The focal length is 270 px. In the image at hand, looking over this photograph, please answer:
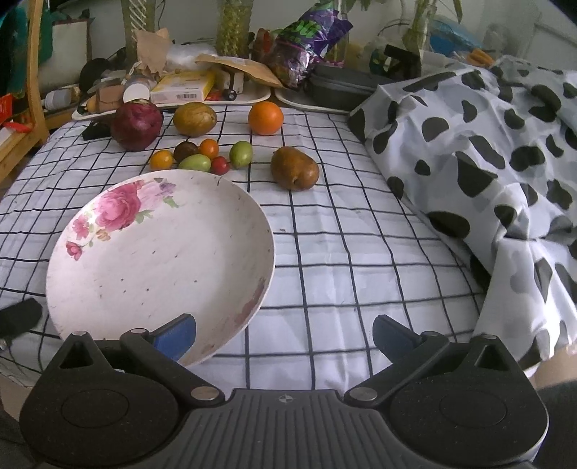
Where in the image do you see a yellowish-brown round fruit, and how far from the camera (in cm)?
(194, 118), 32.7 cm

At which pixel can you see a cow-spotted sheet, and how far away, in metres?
(486, 144), 0.310 metres

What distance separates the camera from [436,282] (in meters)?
0.245

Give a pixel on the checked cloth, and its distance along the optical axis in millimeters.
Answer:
(343, 252), 251 millimeters

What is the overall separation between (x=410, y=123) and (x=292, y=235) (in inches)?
10.09

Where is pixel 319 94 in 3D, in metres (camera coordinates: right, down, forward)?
(0.060, -0.280, 0.423)

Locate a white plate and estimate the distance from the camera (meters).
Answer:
(158,260), 0.219 meters

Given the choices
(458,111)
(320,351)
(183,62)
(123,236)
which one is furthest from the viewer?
(183,62)

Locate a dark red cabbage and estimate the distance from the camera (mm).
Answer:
(136, 124), 290 mm

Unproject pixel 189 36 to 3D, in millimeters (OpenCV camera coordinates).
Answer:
(-377, -845, 761)

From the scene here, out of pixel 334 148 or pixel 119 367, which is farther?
pixel 334 148

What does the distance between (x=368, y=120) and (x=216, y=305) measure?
379 millimetres

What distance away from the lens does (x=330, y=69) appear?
0.433m

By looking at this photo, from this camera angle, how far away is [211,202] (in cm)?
25.4

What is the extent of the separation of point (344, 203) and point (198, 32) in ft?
3.296

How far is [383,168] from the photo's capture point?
1.127ft

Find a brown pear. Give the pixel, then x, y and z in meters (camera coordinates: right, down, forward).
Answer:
(295, 167), at (0.010, -0.089, 0.279)

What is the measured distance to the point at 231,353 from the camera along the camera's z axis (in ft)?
0.603

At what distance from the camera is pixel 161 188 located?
0.836 ft

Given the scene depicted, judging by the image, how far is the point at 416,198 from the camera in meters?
0.312

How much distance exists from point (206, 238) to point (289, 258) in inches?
3.05

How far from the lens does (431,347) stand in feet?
0.245

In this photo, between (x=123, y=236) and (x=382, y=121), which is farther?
(x=382, y=121)
